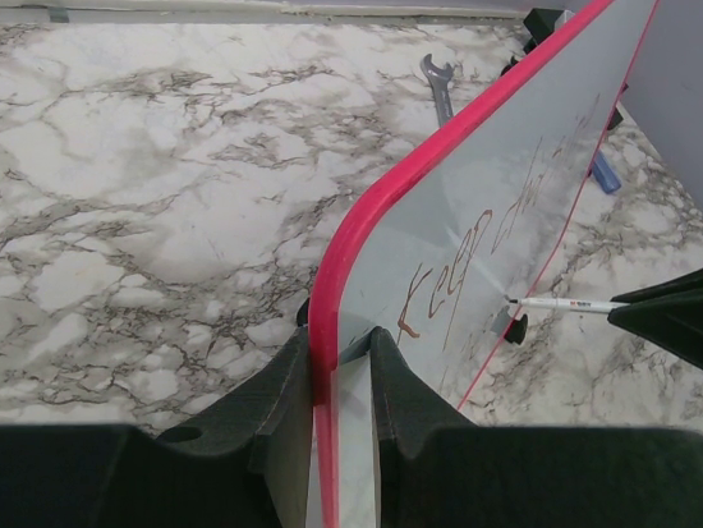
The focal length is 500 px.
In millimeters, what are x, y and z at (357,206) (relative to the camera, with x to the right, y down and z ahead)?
(1, -13, 115)

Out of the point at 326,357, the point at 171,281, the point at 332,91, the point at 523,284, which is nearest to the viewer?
the point at 326,357

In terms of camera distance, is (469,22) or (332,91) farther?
(469,22)

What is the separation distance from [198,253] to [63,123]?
156mm

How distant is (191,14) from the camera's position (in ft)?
1.75

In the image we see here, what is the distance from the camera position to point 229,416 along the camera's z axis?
8.3 centimetres

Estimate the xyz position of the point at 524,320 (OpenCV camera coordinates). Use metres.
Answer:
(0.165, 0.054, 0.472)

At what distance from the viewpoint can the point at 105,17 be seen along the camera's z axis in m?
0.49

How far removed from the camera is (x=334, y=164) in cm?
50.5

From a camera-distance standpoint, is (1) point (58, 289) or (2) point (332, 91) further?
(2) point (332, 91)

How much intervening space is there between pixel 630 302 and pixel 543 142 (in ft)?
0.68

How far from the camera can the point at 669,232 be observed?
0.70 m

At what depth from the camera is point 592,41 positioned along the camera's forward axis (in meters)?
0.23

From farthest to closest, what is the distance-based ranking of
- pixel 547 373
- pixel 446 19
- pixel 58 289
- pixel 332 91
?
pixel 446 19
pixel 332 91
pixel 547 373
pixel 58 289

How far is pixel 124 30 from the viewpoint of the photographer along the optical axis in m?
0.49

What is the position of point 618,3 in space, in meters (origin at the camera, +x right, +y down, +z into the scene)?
(0.132, -0.129, 0.245)

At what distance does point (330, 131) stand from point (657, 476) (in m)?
0.52

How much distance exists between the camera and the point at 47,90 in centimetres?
42.4

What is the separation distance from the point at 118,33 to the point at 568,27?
435 millimetres

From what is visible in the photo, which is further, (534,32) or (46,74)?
(534,32)

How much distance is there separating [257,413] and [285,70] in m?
0.52

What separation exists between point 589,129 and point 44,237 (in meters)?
0.40

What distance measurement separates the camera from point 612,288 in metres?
0.59
